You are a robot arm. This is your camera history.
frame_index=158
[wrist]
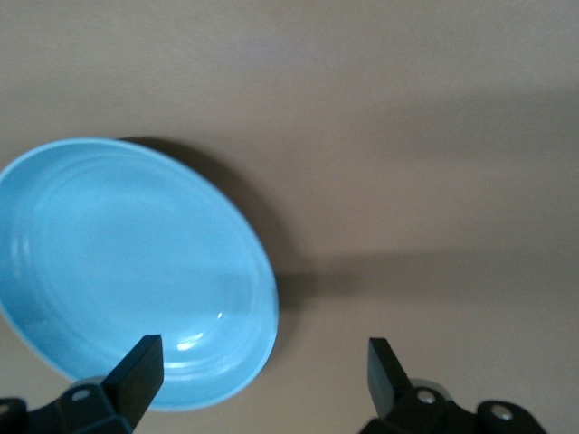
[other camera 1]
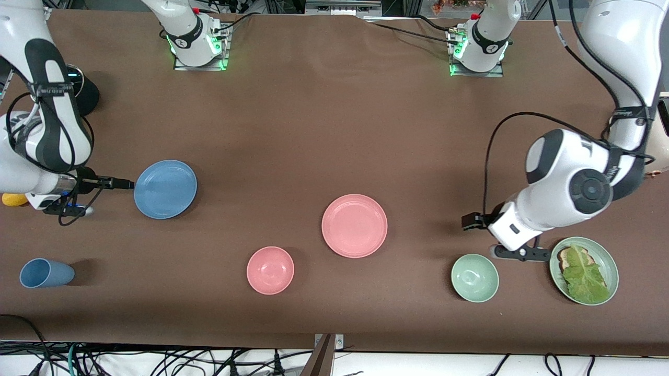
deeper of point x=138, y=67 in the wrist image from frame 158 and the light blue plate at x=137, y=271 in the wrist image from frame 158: the light blue plate at x=137, y=271 in the wrist image from frame 158
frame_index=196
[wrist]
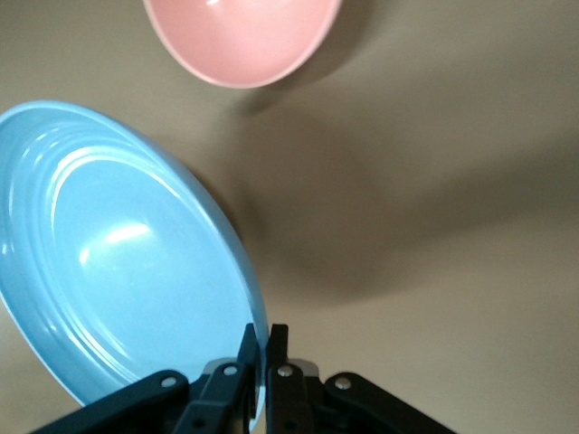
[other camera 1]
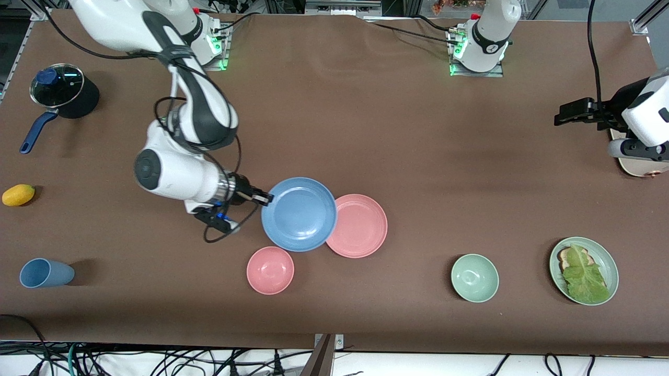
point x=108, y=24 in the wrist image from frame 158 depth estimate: 18.5 cm
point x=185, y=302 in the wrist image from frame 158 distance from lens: 24.0 cm
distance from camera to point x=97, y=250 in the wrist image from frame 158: 23.4 cm
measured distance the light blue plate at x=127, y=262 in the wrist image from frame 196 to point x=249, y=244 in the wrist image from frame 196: 15.8 cm
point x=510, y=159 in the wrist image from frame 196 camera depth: 24.2 cm
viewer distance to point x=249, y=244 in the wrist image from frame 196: 34.4 cm
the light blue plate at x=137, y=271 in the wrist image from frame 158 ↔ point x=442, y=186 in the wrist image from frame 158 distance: 20.0 cm
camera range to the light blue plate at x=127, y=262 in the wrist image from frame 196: 19.4 cm
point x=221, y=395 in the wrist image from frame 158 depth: 24.6 cm
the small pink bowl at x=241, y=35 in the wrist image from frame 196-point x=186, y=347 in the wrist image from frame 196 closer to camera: point x=186, y=347 in the wrist image from frame 196
